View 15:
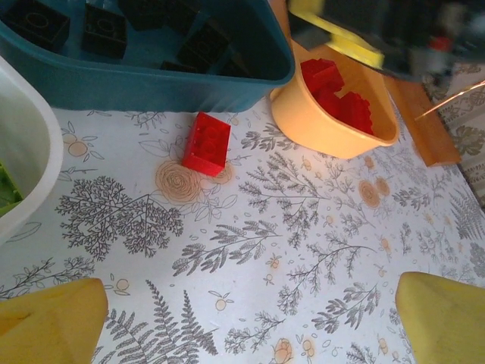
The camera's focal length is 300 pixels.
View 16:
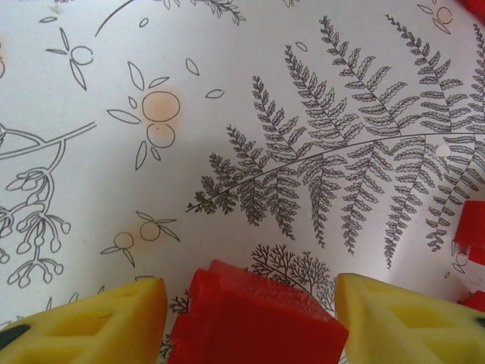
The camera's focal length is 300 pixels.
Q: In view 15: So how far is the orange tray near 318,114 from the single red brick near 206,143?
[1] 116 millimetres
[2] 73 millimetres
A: [1]
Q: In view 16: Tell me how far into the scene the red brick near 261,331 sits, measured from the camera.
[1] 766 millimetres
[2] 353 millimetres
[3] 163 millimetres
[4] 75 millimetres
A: [4]
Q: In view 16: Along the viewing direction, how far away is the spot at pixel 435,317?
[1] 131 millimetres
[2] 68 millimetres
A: [2]
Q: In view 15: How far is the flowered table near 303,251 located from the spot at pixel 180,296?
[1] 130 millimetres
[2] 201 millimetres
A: [1]
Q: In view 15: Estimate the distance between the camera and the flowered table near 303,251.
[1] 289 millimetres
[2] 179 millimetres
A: [1]
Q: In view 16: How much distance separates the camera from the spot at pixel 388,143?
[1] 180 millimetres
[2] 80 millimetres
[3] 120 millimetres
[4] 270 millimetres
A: [3]
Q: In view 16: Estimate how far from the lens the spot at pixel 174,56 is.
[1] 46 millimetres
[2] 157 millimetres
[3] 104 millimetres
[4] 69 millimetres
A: [3]
